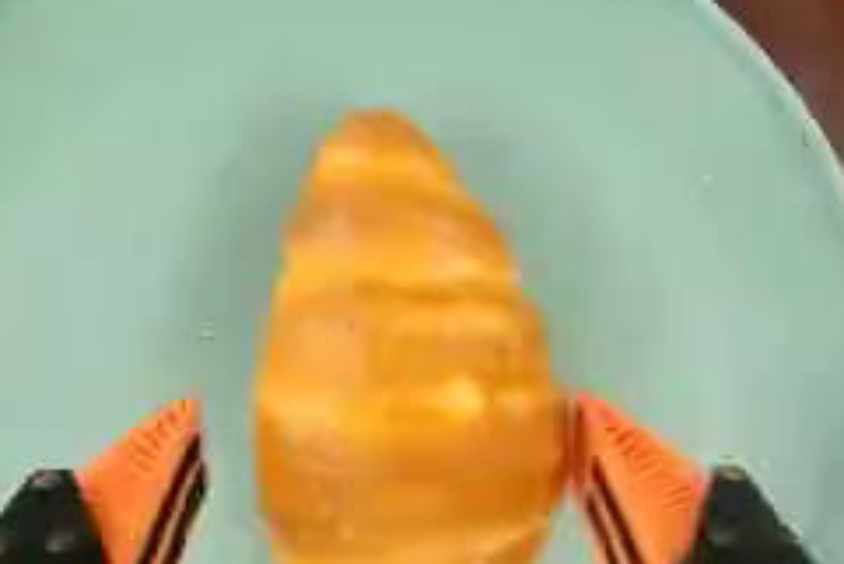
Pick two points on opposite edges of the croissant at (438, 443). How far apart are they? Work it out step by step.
Physical span ≈ 6.1 cm
Endpoints: (257, 443), (562, 443)
Apparent span = 562 − 257 = 305 px
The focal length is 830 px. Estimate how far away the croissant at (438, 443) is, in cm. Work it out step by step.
Distance = focal length × physical span / apparent span = 830 × 6.1 / 305 = 16.6 cm
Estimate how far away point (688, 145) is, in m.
0.19
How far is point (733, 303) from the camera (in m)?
0.19
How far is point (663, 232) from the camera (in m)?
0.19
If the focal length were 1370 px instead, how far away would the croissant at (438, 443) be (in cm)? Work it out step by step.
Distance = focal length × physical span / apparent span = 1370 × 6.1 / 305 = 27.4 cm
